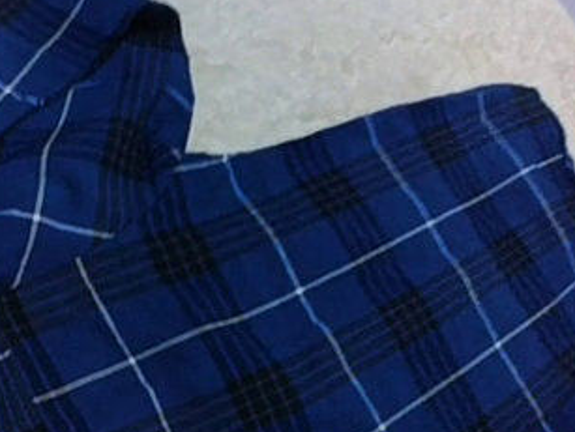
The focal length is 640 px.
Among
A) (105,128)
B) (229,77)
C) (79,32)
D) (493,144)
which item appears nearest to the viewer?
(105,128)

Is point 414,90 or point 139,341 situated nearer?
point 139,341

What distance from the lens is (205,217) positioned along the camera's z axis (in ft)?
1.365

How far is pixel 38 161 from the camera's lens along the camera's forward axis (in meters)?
0.370

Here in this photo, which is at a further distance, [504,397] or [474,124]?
[474,124]

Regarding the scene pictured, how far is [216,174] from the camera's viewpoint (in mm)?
432

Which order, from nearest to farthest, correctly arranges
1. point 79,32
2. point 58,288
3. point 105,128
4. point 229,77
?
point 58,288, point 105,128, point 79,32, point 229,77

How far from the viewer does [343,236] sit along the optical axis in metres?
0.448

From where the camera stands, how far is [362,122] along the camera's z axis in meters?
0.498

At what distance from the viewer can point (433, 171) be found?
0.509m

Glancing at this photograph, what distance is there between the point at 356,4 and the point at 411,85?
0.317 ft

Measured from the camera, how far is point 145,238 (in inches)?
15.34

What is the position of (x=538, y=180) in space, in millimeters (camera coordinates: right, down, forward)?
(226, -32, 544)

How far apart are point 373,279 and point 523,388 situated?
14.5cm

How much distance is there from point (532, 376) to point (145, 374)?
291 mm

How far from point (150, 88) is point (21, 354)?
19.9 centimetres

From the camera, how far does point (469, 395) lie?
16.93 inches

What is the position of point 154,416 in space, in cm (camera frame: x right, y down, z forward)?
(-7.4, 11.5, 34.6)

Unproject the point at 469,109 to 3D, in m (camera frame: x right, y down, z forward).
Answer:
(0.163, -0.094, 0.549)

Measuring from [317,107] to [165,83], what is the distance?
0.418ft

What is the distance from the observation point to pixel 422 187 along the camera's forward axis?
0.498m

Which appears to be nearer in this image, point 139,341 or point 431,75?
point 139,341

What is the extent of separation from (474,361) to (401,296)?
0.244 feet
